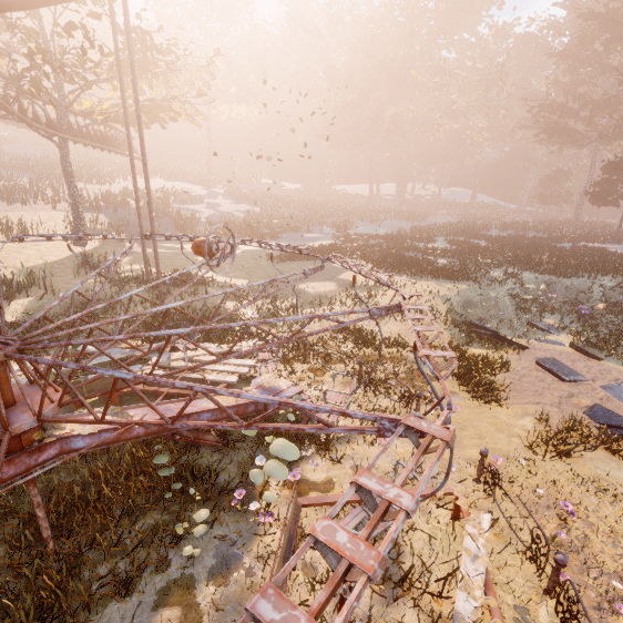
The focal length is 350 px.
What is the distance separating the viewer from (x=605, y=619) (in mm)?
4544

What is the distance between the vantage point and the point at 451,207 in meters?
74.0

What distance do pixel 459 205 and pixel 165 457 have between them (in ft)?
260

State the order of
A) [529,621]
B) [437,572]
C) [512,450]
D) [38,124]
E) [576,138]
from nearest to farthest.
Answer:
[529,621] → [437,572] → [512,450] → [38,124] → [576,138]

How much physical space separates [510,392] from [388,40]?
60831 mm

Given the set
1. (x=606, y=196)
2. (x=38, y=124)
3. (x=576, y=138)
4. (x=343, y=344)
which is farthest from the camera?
(x=576, y=138)

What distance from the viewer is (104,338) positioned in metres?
4.31

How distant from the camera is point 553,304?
60.2 ft

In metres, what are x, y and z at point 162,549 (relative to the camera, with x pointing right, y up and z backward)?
(-2.24, -3.59, -5.41)

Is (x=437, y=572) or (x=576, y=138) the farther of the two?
(x=576, y=138)

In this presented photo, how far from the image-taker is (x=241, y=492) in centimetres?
600

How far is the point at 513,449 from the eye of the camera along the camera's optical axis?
7.54 meters

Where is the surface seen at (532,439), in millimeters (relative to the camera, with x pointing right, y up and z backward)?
(4952, -2860, -7843)

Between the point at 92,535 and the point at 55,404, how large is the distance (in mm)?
2568

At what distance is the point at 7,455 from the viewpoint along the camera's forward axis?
437 cm

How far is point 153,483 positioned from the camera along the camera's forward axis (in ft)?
20.8

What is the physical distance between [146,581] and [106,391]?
277 centimetres

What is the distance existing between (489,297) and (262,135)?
57219 mm

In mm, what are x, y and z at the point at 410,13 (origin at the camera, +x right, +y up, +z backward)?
(14501, 43356, -51231)

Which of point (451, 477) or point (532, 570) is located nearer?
point (532, 570)

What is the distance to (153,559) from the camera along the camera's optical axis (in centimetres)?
527

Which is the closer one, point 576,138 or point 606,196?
point 606,196

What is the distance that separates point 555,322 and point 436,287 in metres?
5.41
